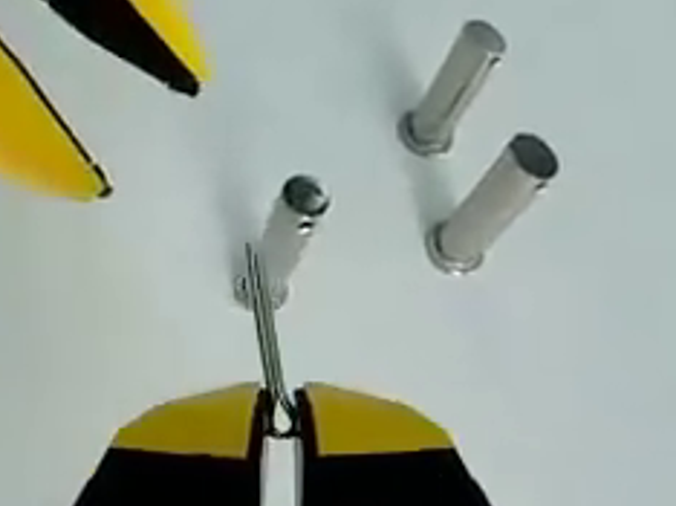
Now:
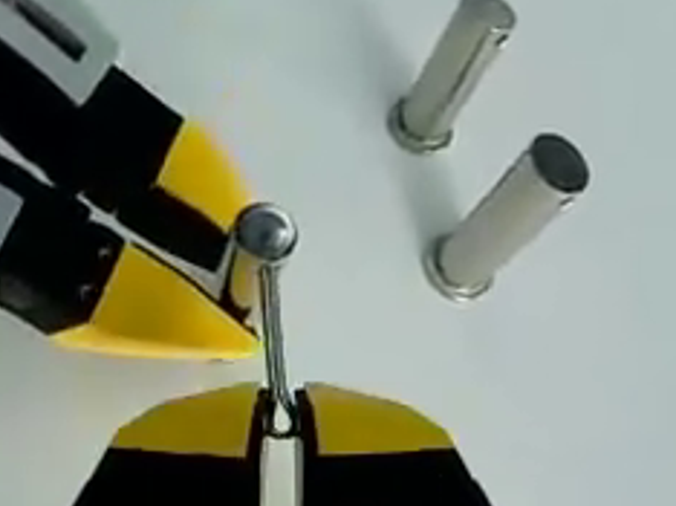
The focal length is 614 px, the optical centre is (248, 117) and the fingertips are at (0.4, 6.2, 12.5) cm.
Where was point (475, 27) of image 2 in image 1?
[473, 52]
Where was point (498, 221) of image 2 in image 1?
[486, 206]
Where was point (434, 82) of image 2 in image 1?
[438, 97]
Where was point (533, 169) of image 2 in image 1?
[512, 159]
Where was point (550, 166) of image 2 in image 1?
[526, 157]
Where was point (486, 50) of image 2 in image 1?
[482, 70]
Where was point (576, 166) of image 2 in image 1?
[546, 157]
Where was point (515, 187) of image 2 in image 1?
[499, 177]
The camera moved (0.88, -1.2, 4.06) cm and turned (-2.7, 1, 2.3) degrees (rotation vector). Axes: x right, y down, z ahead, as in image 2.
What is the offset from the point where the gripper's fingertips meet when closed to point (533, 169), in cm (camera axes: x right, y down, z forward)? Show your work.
Match in image 1: (512, 159)
Lens distortion: large, but it mostly cancels out here
With the camera's turn undone = (512, 159) rotated by (2.7, -1, -2.3) degrees = (500, 119)
Disparity in y = 119 − 169 = -50 px
Pixels from centre = 119 − 117 = 2 px
Depth = (focal length × move down − pixels from centre × move ahead) ÷ disparity = (614 × (-1.2) − 2 × 4.06) ÷ (-50) = (-736.8 − 8.12) ÷ (-50) = -744.92 ÷ (-50) = 14.9 cm
Right of the camera ≈ 7.5 cm
Down from the camera ≈ 1.4 cm
Offset = (right, down, depth) − fingertips = (7.5, 1.4, 14.9) − (0.4, 6.2, 12.5) = (7.1, -4.8, 2.4) cm
Between the fingers? no
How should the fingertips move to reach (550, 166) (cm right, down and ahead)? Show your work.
Match in image 1: (526, 157)
Lens distortion: large, but it mostly cancels out here
With the camera's turn undone = (526, 157) rotated by (2.7, -1, -2.3) degrees = (514, 117)
Disparity in y = 117 − 166 = -49 px
Pixels from centre = 117 − 117 = 0 px
Depth = (focal length × move down − pixels from centre × move ahead) ÷ disparity = (614 × (-1.2) − 0 × 4.06) ÷ (-49) = (-736.8 − 0) ÷ (-49) = -736.8 ÷ (-49) = 15.0 cm
Right of the camera ≈ 8.1 cm
Down from the camera ≈ 1.3 cm
Offset = (right, down, depth) − fingertips = (8.1, 1.3, 15.0) − (0.4, 6.2, 12.5) = (7.7, -4.9, 2.5) cm
Between the fingers? no
